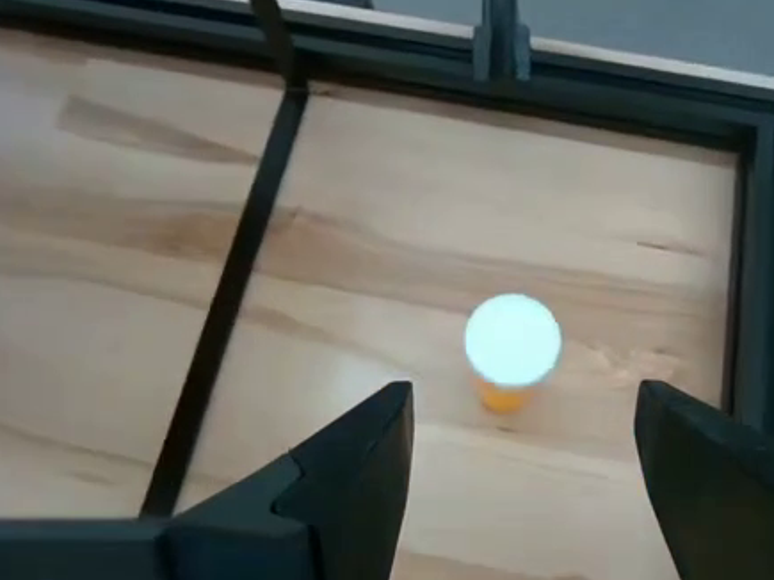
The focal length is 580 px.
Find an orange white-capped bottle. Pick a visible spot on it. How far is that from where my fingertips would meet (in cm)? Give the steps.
Where the fingertips would meet: pixel (530, 405), depth ≈ 10.9 cm
Orange white-capped bottle: pixel (511, 338), depth ≈ 16.1 cm
Forward = object depth − fingertip depth = 16.1 − 10.9 = 5.2 cm
Right of the fingertips ≈ 0.0 cm
Down from the fingertips ≈ -1.0 cm
Straight-line distance = √(forward² + right² + down²) = √(5.2² + 0.0² + (-1.0)²) = 5.3 cm
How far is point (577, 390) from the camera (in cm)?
21.4
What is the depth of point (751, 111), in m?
0.229
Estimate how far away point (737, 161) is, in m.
0.243
